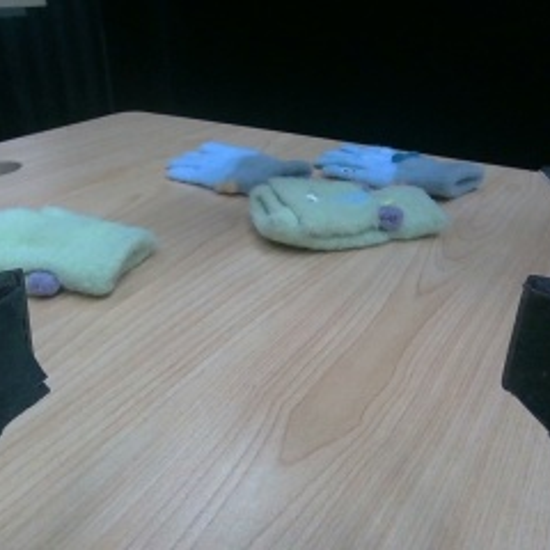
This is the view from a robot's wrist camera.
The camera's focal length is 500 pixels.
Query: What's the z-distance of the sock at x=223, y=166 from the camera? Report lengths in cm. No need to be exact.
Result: Maybe 41 centimetres.
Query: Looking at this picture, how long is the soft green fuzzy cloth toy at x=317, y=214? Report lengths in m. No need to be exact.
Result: I'd put the soft green fuzzy cloth toy at x=317, y=214 at 0.12 metres.
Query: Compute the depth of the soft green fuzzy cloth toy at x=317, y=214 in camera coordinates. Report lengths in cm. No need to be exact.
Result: The depth is 29 centimetres.
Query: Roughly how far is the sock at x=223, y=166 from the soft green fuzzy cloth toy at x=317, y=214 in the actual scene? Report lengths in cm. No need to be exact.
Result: It's about 15 centimetres.
